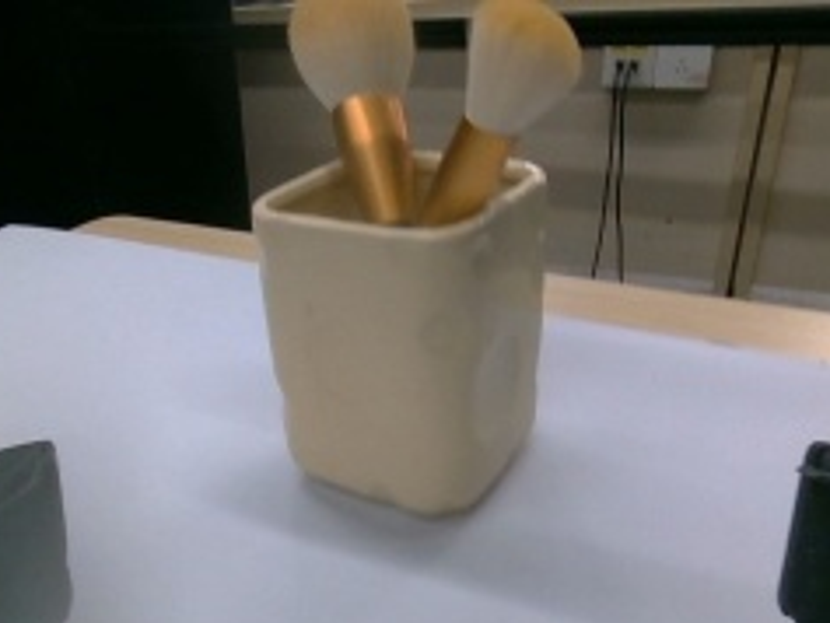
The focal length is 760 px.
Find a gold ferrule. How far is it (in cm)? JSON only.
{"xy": [372, 131], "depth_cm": 26.6}
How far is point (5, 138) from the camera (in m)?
1.272
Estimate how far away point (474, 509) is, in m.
0.278
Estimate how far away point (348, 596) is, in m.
0.246
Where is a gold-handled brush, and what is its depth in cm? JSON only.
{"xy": [351, 36], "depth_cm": 25.9}
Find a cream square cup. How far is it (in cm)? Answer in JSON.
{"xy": [400, 306], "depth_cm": 22.6}
